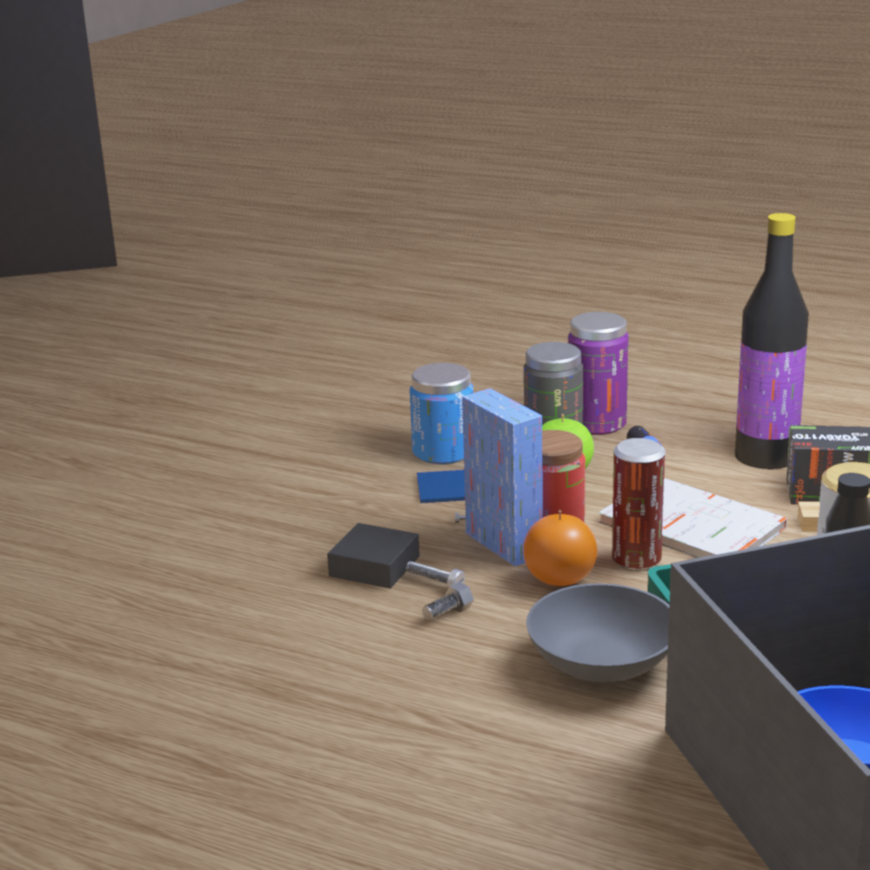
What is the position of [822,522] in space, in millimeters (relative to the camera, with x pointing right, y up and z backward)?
(397, -90, -1507)

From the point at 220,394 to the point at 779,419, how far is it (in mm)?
764

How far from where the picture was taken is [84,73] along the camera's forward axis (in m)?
2.425

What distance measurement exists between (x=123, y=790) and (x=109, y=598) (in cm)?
32.9

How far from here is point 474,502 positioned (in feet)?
5.274

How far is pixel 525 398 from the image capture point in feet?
5.931

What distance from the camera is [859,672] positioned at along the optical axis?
1.336 m

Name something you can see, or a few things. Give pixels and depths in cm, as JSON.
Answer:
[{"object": "bowl", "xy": [600, 631], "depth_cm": 143.8}]

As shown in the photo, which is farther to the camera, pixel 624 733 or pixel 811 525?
pixel 811 525

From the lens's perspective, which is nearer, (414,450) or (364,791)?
(364,791)

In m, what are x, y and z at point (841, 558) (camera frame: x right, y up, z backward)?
(0.353, -0.108, -1.276)

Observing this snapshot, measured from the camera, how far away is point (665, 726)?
1296 millimetres

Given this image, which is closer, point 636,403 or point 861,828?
point 861,828

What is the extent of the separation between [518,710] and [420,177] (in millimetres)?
1882

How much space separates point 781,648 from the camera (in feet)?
4.254

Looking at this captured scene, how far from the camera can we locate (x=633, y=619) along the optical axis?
1.435 metres

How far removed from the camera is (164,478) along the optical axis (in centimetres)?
179.9

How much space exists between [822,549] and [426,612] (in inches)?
15.96
